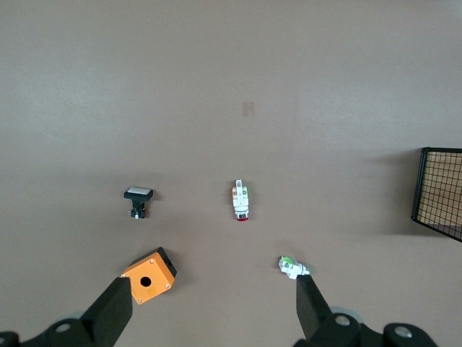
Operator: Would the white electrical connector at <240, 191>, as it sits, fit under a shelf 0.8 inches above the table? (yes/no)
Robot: no
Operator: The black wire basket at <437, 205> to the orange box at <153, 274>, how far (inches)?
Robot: 22.3 inches
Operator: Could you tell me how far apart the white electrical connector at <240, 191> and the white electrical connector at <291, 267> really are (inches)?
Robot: 7.3 inches
